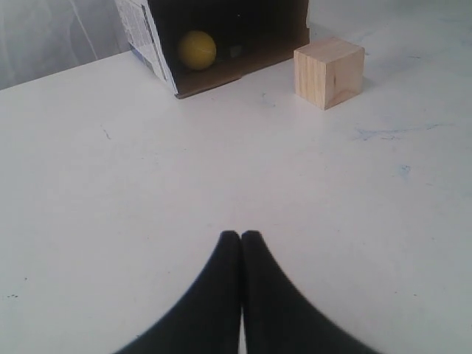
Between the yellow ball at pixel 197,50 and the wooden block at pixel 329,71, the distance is two hundred six millimetres.
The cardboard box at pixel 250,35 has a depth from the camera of six hundred sixty-three millimetres.
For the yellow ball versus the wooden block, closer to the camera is the wooden block.
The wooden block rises sixty-two millimetres from the table.
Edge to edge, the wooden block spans eighty-one millimetres.
